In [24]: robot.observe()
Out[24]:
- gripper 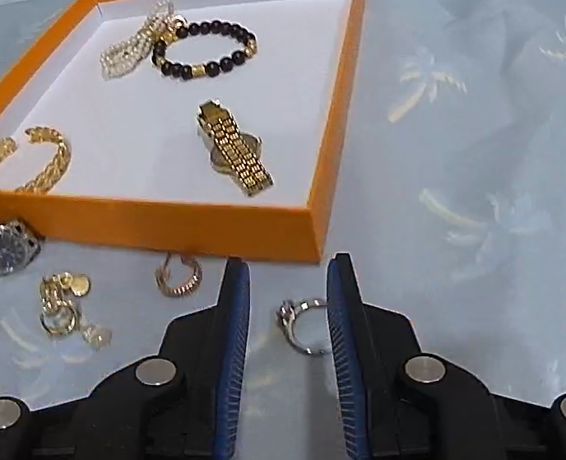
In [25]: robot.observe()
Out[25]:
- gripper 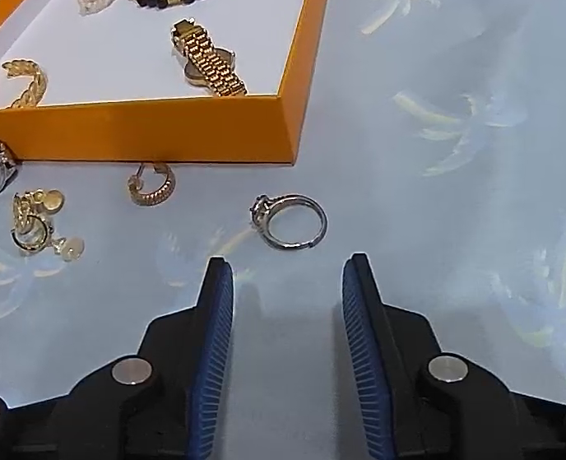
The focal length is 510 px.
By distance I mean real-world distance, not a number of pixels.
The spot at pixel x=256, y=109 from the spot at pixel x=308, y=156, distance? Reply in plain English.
I get 1.2 inches.

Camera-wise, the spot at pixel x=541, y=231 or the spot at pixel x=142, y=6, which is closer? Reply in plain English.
The spot at pixel x=541, y=231 is closest.

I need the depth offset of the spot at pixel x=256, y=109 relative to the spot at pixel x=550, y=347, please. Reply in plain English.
It's 1.5 inches farther away.

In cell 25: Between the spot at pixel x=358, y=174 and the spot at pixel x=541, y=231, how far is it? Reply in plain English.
Around 2.5 inches.

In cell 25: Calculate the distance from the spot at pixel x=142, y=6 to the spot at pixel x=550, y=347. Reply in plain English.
Around 10.6 inches.

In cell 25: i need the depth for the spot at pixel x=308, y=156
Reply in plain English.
Somewhere near 7.1 inches.

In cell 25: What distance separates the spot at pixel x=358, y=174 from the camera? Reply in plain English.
Somewhere near 6.7 inches.

